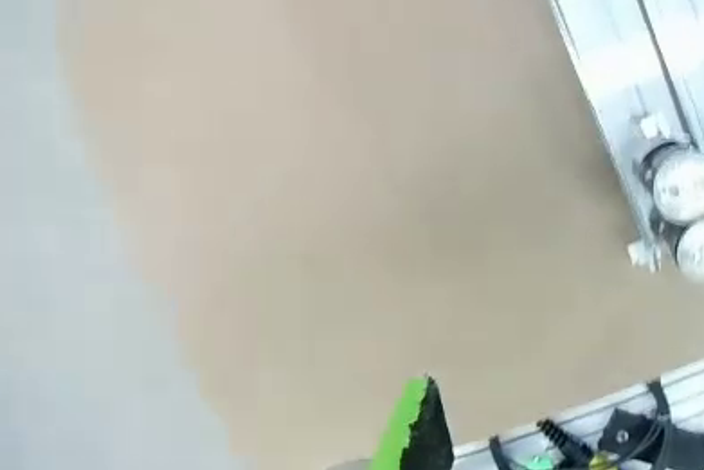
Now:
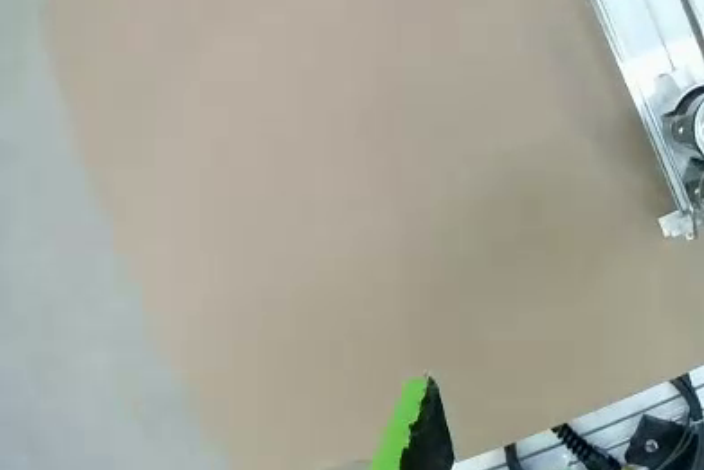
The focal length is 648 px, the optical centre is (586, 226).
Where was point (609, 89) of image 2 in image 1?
[586, 130]
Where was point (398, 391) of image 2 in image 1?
[397, 391]
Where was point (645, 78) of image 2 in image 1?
[617, 124]
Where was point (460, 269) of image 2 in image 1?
[449, 286]
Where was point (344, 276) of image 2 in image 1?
[346, 290]
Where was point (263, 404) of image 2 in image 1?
[274, 397]
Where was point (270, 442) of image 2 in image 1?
[280, 430]
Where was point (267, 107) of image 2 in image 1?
[276, 138]
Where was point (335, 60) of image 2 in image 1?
[337, 98]
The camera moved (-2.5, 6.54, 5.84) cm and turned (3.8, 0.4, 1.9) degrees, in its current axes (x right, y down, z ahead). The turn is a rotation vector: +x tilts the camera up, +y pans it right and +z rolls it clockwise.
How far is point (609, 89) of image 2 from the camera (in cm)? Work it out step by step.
In image 1: (586, 130)
Lens distortion: small
Without the rotation = (586, 130) rotated by (-3.8, -0.4, -1.9) degrees = (579, 174)
Disparity in y = 174 − 89 = 85 px
Pixels from centre = 174 − 226 = -52 px
Depth = (focal length × move down − pixels from centre × move ahead) ÷ disparity = (648 × 6.54 − (-52) × 5.84) ÷ 85 = (4237.92 − (-303.68)) ÷ 85 = 4541.6 ÷ 85 = 53.4 cm
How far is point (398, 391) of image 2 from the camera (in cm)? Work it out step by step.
In image 1: (397, 391)
Lens distortion: too large to triangulate
Estimated depth ≈ 55.5 cm
